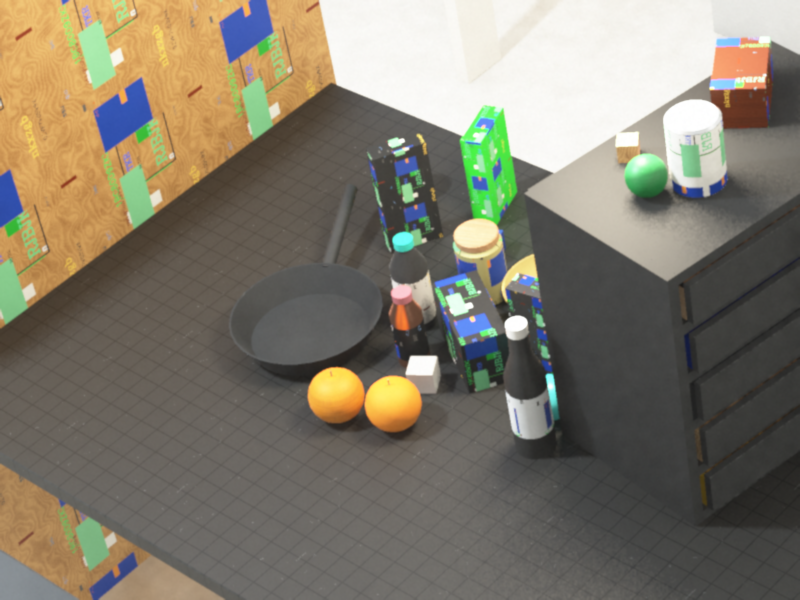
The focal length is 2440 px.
Operator: Tell me how far it is between the can at pixel [695, 149] and the jar at pixel [481, 254].
Robot: Approximately 0.64m.
Operator: For this image, determine the depth of the ball at pixel [646, 176].
Robot: Approximately 3.17m.
Operator: Say the depth of the jar at pixel [481, 254].
Robot: Approximately 3.70m.
